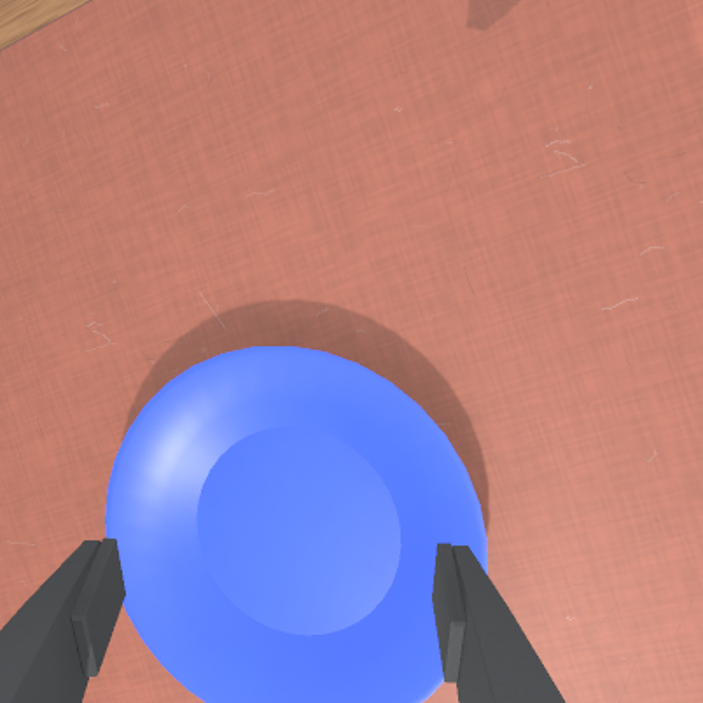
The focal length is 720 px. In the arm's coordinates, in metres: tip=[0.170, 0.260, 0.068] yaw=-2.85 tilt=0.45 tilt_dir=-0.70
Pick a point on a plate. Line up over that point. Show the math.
Plate: at (289, 539)
Spot straight below the gripper: (406, 419)
Gap right in the image ~ -0.050 m
Gap up in the image ~ -0.056 m
Image right, in the arm's axes = (cos(yaw), sin(yaw)) = (cos(-2.85), sin(-2.85)) = (-0.958, -0.287)
Image up, in the arm's axes = (-sin(yaw), cos(yaw)) = (0.287, -0.958)
Move = gap right * image right + gap up * image up = -0.050 * (-0.958, -0.287) + (-0.056) * (0.287, -0.958) = (0.032, 0.068) m
Goal = tip + move = (0.170, 0.260) + (0.032, 0.068) = (0.202, 0.328) m
Length of the move = sqrt(0.032**2 + 0.068**2) = 0.075 m
Lined up to begin with (within 0.02 m)? 0.075 >= 0.02, so no
